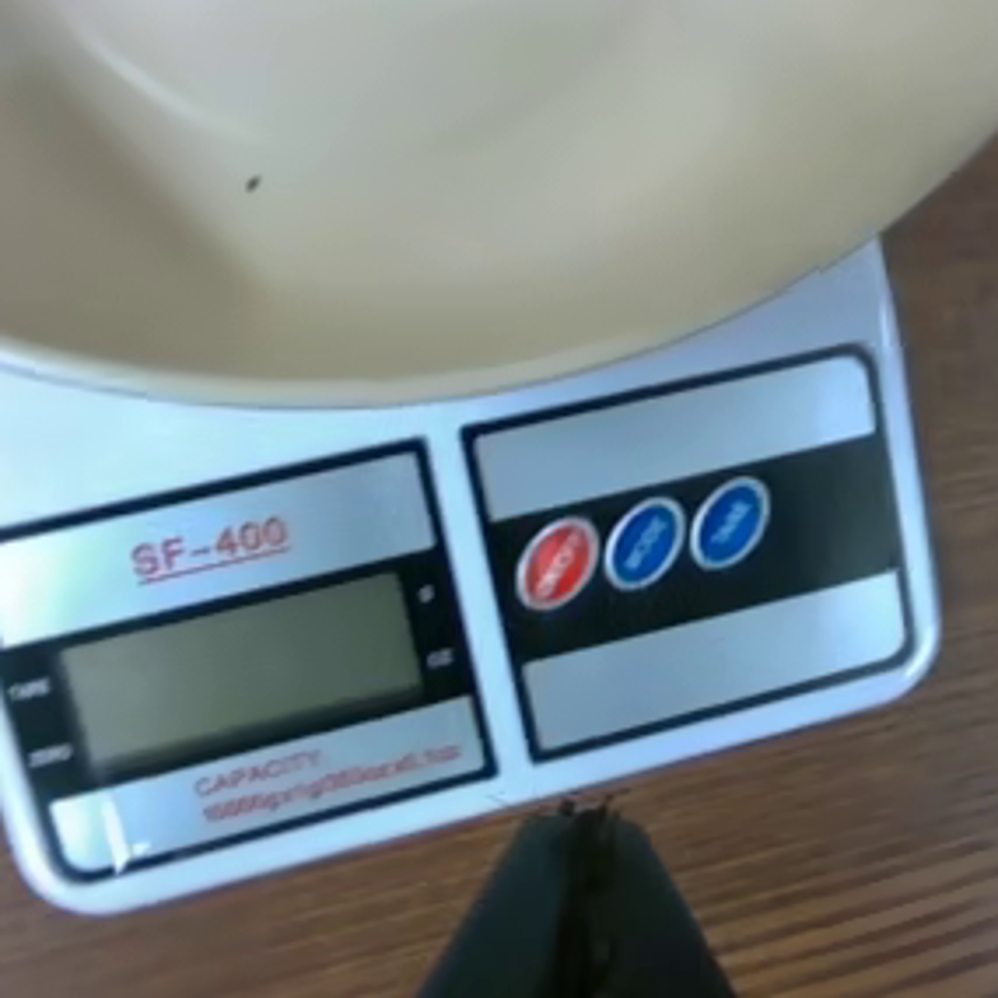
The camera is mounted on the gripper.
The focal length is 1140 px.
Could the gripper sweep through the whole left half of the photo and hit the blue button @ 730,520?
No

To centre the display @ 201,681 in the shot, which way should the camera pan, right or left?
Left

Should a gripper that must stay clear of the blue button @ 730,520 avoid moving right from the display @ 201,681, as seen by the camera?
Yes

